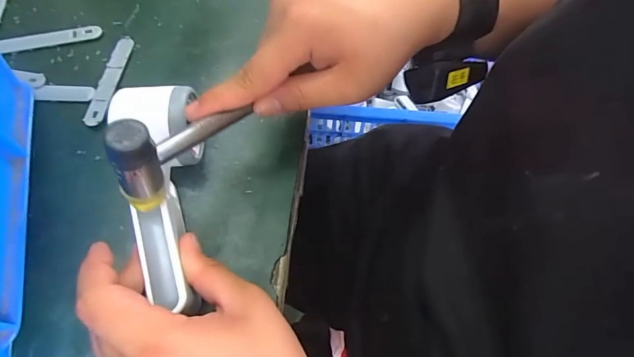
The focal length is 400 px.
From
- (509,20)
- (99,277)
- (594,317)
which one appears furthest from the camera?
(509,20)

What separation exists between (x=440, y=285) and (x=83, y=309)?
21.8 centimetres

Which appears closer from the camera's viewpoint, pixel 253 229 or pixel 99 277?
pixel 99 277

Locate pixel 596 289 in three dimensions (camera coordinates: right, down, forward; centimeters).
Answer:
(12.3, 4.9, 17.7)

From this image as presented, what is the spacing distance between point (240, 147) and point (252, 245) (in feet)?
0.27

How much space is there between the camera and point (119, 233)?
296 mm

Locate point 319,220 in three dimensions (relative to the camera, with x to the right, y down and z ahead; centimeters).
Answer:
(0.3, 4.2, 40.4)

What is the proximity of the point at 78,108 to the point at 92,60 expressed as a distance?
52 millimetres

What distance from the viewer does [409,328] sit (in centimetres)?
29.9

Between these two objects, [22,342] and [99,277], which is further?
[22,342]

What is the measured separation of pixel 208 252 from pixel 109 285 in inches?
3.59

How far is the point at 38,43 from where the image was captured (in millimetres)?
365

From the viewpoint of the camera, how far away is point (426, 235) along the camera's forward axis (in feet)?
1.00

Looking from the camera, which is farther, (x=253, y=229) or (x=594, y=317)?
(x=253, y=229)

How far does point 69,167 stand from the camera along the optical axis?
0.32m

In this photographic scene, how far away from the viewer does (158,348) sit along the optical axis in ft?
0.61

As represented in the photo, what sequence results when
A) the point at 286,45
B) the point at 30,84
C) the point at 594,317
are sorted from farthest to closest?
the point at 30,84 → the point at 286,45 → the point at 594,317

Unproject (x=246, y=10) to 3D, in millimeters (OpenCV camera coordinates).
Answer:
(-69, -163, 392)

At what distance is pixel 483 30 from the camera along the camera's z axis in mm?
297

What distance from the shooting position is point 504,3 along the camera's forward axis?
28.7 centimetres

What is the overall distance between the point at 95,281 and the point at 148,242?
5.0 centimetres

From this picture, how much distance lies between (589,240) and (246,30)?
31.9cm

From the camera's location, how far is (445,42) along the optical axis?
0.29 m
